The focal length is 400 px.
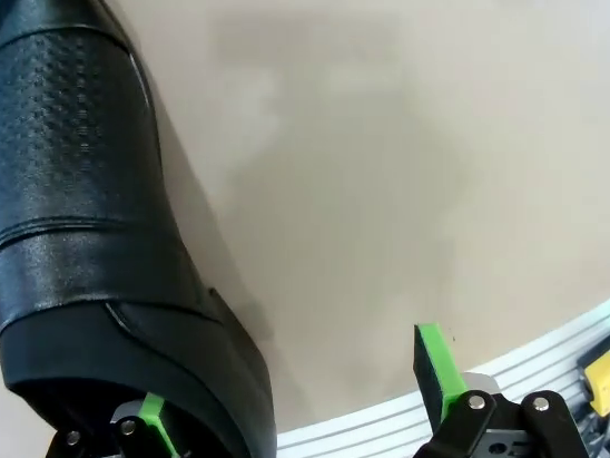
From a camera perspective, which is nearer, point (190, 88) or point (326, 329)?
point (190, 88)

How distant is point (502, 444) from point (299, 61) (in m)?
0.155

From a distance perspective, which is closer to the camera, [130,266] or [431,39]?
[130,266]

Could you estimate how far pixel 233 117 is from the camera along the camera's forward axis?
16.5 cm

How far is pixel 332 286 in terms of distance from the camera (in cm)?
19.7

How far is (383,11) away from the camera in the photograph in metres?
0.153

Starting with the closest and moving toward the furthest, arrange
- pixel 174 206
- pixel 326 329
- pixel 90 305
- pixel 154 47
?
pixel 90 305 < pixel 154 47 < pixel 174 206 < pixel 326 329

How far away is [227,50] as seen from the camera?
155 mm

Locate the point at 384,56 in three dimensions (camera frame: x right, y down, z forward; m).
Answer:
(0.034, -0.074, 0.160)

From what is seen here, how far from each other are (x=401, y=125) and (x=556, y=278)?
134 millimetres

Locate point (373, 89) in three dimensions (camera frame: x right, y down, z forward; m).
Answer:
(0.029, -0.060, 0.165)

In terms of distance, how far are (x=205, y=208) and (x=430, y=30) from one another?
12.8 centimetres

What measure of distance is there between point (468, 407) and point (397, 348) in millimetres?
126

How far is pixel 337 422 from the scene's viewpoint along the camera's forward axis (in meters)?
0.418

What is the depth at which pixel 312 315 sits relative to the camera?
0.201 m

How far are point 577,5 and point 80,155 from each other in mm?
236

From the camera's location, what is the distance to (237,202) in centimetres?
17.8

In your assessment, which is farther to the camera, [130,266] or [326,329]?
[326,329]

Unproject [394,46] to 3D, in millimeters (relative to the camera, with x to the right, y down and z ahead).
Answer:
(39, -78, 159)

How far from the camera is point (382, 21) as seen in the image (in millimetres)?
155

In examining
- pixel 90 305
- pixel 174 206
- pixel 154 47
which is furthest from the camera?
pixel 174 206

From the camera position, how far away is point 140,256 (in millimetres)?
115

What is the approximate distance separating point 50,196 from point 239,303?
4.34 inches
